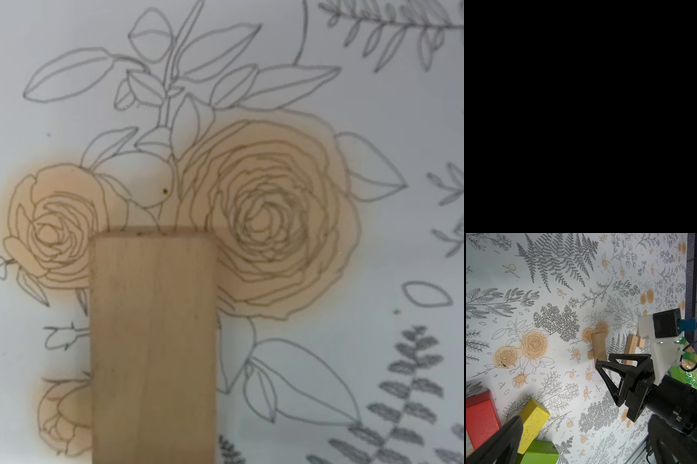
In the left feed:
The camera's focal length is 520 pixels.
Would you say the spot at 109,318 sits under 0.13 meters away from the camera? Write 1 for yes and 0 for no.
1
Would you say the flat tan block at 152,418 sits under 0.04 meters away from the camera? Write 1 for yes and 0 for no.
0
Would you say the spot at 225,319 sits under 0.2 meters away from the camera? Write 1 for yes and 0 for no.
1
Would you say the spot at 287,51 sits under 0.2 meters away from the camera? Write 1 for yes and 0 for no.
1
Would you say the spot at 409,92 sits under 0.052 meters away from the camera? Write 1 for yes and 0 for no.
0
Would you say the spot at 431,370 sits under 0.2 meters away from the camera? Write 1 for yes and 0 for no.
1
